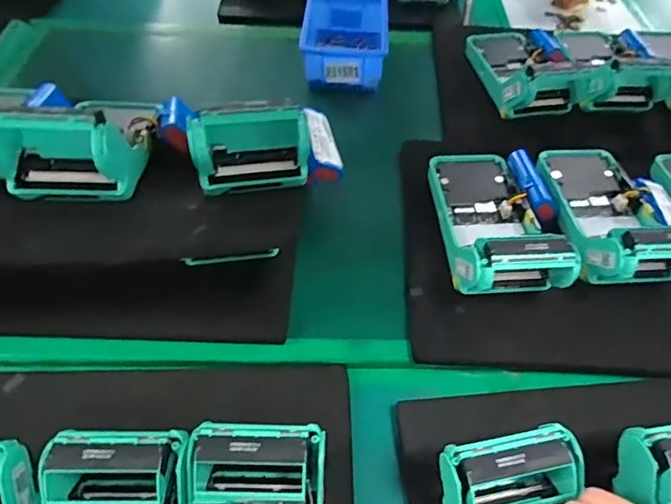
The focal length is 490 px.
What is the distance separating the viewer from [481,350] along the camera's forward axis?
37.7 cm

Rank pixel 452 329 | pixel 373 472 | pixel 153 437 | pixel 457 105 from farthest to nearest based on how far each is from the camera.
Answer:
pixel 457 105 > pixel 452 329 > pixel 373 472 > pixel 153 437

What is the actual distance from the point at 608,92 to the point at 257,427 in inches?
18.56

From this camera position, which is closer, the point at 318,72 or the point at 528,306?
the point at 528,306

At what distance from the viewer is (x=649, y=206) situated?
0.426m

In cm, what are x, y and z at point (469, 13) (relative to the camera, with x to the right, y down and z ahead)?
(20.0, -35.4, 73.4)

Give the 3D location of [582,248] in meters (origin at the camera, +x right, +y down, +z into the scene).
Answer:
(0.200, -0.003, 0.391)

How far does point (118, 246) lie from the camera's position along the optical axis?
0.315 meters

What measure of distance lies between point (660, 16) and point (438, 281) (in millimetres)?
1437

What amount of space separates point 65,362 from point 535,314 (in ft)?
1.196

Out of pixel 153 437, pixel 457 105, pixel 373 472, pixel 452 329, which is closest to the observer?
pixel 153 437

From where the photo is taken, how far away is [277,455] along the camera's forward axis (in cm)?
27.0

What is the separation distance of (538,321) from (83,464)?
1.072 feet

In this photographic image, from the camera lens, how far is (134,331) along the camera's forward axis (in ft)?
1.248

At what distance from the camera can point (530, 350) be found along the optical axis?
1.244 ft

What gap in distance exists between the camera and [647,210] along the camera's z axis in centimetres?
42.6

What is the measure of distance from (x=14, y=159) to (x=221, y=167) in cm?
13.0

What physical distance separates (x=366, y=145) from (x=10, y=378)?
37.9cm

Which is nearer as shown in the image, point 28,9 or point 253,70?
point 253,70

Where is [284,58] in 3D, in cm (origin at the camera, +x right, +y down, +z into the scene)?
(-6.3, -24.3, 63.1)

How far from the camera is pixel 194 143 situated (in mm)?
313

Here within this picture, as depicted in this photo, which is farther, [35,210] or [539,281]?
[539,281]

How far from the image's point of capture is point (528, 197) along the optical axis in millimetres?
432
